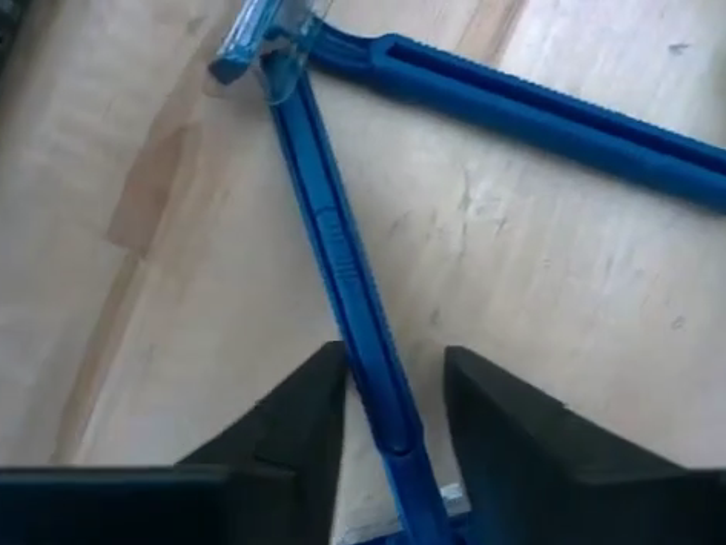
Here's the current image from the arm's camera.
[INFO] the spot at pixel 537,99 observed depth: 10.7 cm.
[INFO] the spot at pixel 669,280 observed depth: 11.1 cm.
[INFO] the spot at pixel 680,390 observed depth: 11.1 cm.
